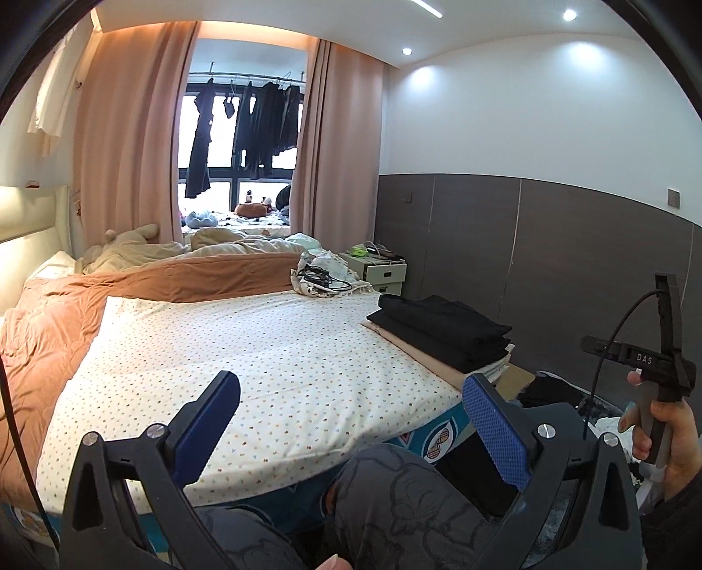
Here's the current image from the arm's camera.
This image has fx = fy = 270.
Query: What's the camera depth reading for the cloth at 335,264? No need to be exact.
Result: about 1.4 metres
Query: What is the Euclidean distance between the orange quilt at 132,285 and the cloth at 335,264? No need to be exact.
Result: about 1.0 metres
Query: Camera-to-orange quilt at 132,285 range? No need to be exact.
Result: about 0.8 metres
